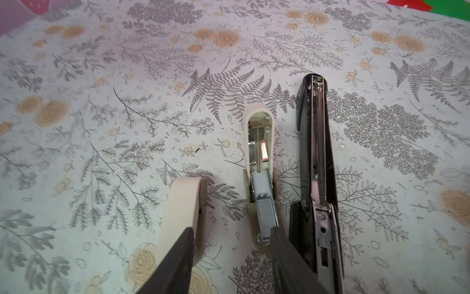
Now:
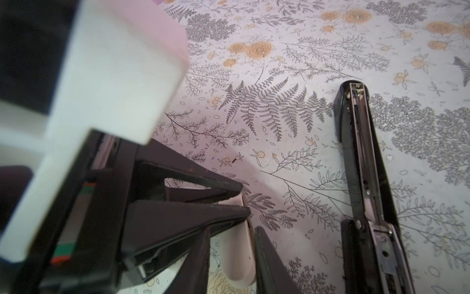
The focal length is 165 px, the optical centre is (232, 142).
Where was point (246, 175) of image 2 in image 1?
[210, 165]
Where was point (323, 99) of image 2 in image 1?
[286, 91]
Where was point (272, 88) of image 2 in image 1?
[238, 78]
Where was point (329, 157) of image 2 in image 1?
[291, 146]
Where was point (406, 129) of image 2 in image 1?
[355, 122]
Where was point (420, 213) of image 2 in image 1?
[365, 194]
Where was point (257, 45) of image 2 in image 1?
[225, 34]
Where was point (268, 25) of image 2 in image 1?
[236, 15]
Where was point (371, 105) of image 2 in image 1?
[328, 99]
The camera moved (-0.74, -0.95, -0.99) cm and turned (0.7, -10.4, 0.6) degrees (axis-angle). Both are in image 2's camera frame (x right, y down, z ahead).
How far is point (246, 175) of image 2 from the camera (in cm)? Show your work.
In image 1: (210, 165)
Lens distortion: small
With the camera's turn undone = (210, 165) rotated by (-0.7, 10.4, -0.6) degrees = (240, 167)
Disparity in y = 167 − 175 = -8 px, too small to triangulate
Depth ≈ 18.5 cm
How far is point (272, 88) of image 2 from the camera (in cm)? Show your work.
In image 1: (238, 78)
Lens distortion: small
With the camera's turn undone = (238, 78) rotated by (-0.7, 10.4, -0.6) degrees = (268, 79)
Disparity in y = 79 − 88 = -9 px, too small to triangulate
Depth ≈ 23.9 cm
